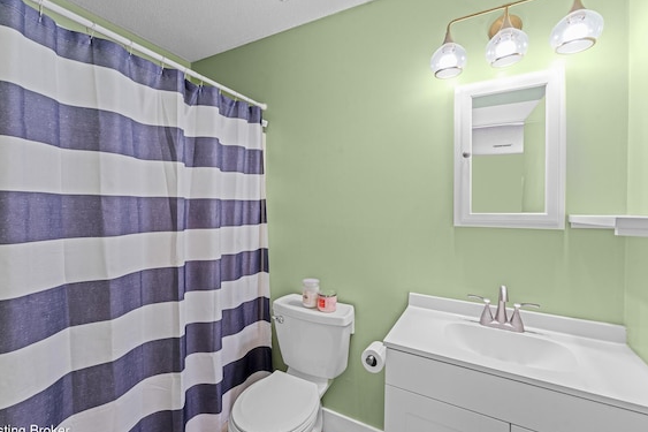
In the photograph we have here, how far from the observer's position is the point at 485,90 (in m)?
1.25

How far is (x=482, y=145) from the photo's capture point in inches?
50.4

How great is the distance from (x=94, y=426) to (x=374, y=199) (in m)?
1.50

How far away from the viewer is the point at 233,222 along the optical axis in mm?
1625

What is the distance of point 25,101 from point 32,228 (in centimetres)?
40

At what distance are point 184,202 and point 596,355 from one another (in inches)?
67.0

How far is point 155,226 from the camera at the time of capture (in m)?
1.25

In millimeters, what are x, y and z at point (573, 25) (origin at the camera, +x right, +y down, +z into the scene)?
(852, -653, 1010)

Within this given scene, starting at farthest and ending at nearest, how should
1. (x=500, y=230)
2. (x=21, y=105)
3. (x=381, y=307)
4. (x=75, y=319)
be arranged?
(x=381, y=307) → (x=500, y=230) → (x=75, y=319) → (x=21, y=105)

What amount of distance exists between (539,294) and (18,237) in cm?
186

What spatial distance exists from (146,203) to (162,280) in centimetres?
36

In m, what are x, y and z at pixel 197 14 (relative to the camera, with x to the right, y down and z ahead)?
(-0.72, -1.14, 1.54)

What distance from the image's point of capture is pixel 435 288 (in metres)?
1.40

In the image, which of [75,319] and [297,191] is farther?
[297,191]

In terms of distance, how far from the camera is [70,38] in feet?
3.16

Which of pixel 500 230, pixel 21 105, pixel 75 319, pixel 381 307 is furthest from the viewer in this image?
pixel 381 307

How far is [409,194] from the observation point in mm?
1441

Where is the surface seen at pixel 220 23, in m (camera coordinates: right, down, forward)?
(-0.62, -1.14, 1.63)

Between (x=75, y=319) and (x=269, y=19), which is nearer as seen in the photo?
(x=75, y=319)

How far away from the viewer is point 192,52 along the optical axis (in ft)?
6.37

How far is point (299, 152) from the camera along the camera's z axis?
5.67ft

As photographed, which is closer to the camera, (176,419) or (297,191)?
(176,419)

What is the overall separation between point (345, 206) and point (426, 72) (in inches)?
30.2
